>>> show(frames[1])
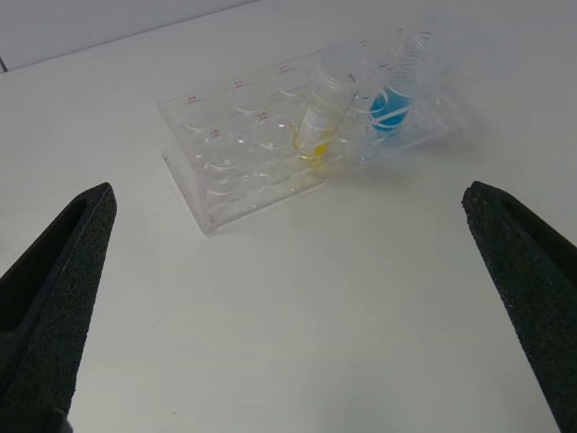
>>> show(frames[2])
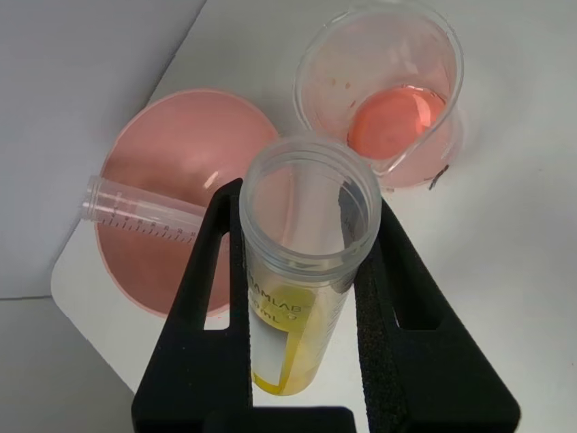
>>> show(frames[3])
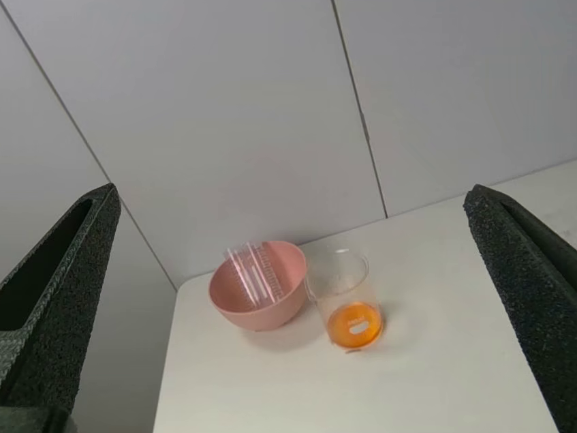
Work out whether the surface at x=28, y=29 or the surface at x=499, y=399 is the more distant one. surface at x=28, y=29
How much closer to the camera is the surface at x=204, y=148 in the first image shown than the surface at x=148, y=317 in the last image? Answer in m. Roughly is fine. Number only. 0.52
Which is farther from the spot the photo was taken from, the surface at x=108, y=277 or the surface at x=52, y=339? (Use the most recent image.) surface at x=108, y=277
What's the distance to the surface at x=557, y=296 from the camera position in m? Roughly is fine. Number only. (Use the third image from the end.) 0.09
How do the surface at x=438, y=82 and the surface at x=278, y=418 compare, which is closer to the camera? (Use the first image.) surface at x=278, y=418
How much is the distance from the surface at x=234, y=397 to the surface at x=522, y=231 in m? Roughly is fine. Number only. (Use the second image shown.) 0.26
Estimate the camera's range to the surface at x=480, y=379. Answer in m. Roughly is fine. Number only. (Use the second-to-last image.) 0.07
